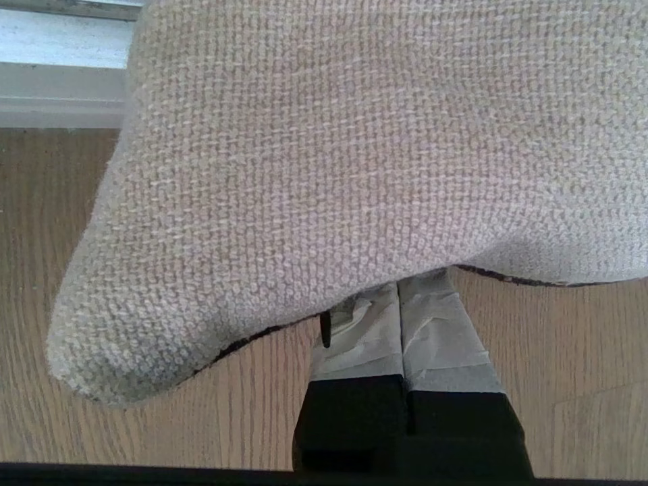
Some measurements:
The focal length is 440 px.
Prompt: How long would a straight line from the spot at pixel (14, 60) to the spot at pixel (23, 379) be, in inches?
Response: 6.9 in

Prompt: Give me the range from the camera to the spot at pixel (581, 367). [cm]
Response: 38.8 cm

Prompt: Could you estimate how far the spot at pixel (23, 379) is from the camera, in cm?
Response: 25.5 cm

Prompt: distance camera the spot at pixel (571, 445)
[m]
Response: 0.386 m

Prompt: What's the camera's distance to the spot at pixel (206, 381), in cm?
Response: 28.3 cm

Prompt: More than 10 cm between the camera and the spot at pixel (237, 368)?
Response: Yes

